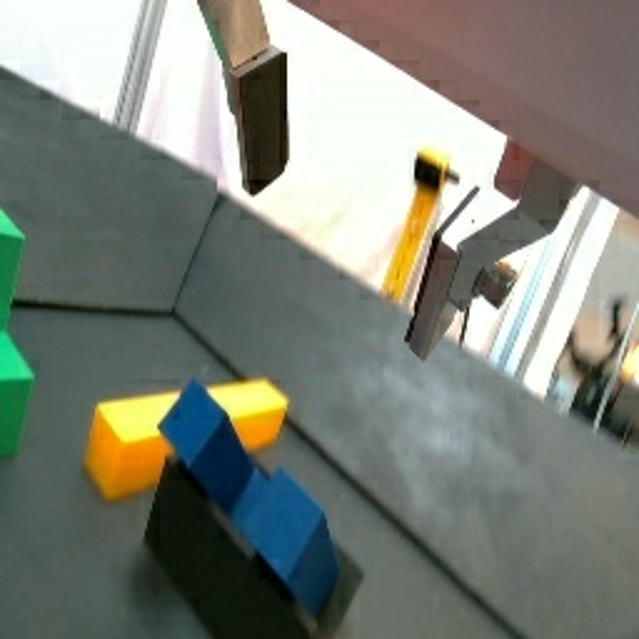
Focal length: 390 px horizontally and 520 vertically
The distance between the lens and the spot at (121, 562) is 9.2 inches.
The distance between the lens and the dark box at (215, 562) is 8.8 inches.
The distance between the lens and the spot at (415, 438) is 17.7 inches.
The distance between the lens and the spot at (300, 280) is 22.9 inches.
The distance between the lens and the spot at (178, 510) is 9.4 inches.
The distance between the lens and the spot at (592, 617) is 13.8 inches.
